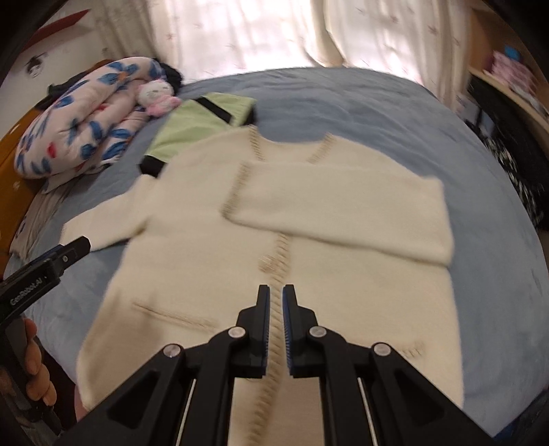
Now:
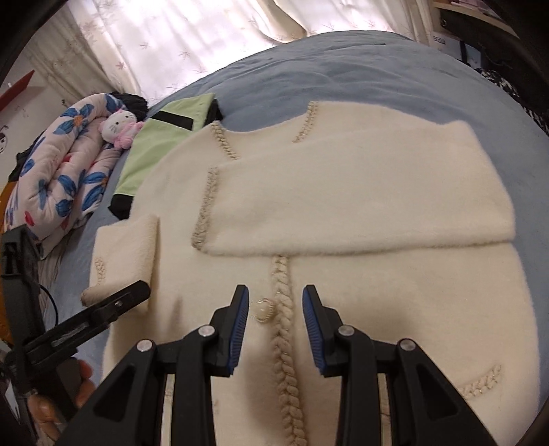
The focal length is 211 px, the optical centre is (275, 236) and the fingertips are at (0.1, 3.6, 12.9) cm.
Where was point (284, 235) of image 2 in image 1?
[290, 221]
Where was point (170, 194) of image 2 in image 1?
[204, 171]
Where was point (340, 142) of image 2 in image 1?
[341, 171]
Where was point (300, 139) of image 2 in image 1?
[313, 161]
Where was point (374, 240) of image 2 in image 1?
[349, 239]
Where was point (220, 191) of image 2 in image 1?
[248, 181]
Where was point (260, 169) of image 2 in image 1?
[281, 174]
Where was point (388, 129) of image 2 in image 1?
[380, 171]
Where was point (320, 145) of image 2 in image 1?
[326, 169]
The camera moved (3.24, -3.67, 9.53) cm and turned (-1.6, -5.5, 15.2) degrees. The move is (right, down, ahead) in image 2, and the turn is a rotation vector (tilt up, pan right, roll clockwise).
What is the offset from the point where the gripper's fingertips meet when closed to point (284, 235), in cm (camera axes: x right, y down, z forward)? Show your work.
In image 1: (290, 221)
Lens distortion: small
With the camera's turn undone = (290, 221) rotated by (1.6, 5.5, -15.2) degrees = (305, 209)
Disparity in y = 209 − 235 = -26 px
Pixels from centre = 209 − 236 = -27 px
Depth = (focal length × move down − pixels from centre × move ahead) ÷ disparity = (211 × (-3.67) − (-27) × 9.53) ÷ (-26) = (-774.37 − (-257.31)) ÷ (-26) = -517.06 ÷ (-26) = 19.9 cm
Right of the camera = (x − centre x) × depth ÷ focal length = (284 − 275) × 19.9 ÷ 211 = 0.8 cm
Down from the camera = (y − centre y) × depth ÷ focal length = (235 − 236) × 19.9 ÷ 211 = -0.1 cm
From the fingertips = (right, down, depth) − fingertips = (0.8, -0.1, 19.9) − (0.1, 3.6, 12.9) = (0.7, -3.7, 7.0) cm
Is that point where the fingertips would close? no
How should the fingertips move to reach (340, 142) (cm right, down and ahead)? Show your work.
In image 1: (341, 171)
Lens distortion: too large to triangulate
Estimated depth ≈ 24.0 cm
Right of the camera ≈ 8.3 cm
Down from the camera ≈ -11.9 cm
From the fingertips = (right, down, depth) − fingertips = (8.3, -11.9, 24.0) − (0.1, 3.6, 12.9) = (8.2, -15.5, 11.1) cm
Is that point where the fingertips would close? no
